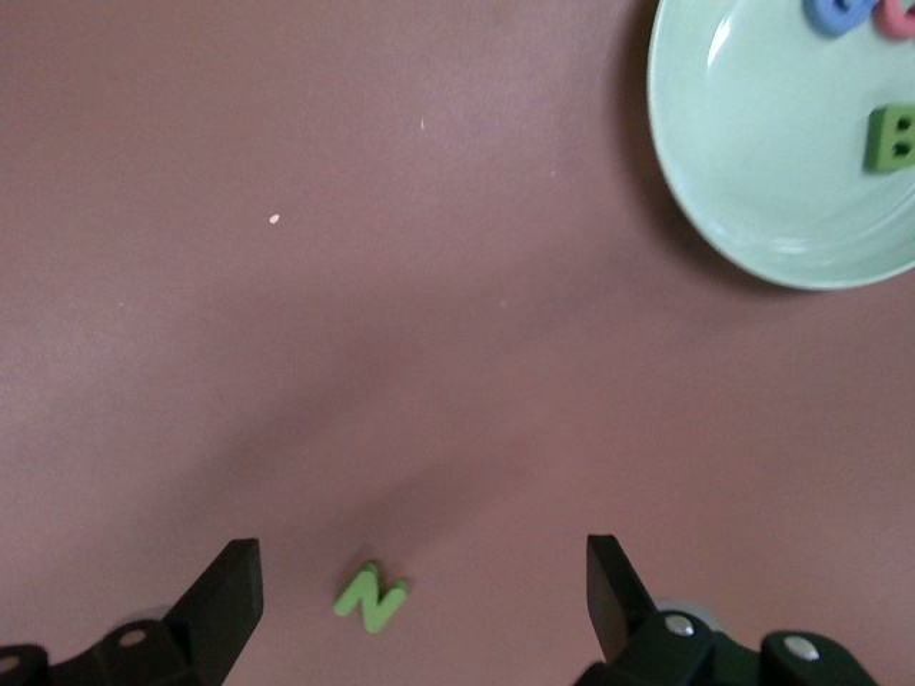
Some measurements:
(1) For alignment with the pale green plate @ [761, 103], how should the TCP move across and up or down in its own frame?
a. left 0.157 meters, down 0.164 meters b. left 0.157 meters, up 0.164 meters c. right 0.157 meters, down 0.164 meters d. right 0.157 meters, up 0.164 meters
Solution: d
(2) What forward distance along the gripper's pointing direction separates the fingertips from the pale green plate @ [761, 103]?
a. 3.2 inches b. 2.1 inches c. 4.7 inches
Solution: c
